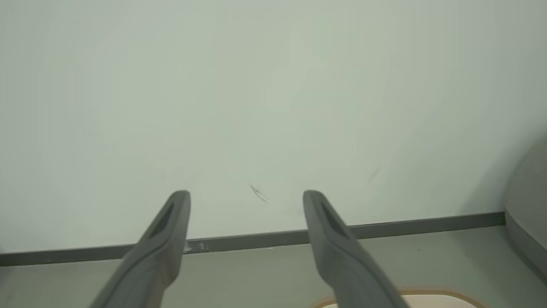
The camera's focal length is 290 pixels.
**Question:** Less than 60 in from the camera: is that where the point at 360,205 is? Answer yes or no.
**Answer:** yes

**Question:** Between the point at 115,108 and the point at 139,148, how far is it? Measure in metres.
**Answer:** Straight-line distance, the point at 139,148 to the point at 115,108: 0.091 m.

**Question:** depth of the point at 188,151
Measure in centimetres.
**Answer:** Looking through the camera, the point at 188,151 is about 57.4 cm away.

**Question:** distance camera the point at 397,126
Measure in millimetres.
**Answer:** The z-distance from the camera to the point at 397,126 is 578 mm.

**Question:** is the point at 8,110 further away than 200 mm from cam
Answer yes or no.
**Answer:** yes

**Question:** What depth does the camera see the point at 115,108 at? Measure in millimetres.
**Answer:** The distance between the lens and the point at 115,108 is 516 mm.

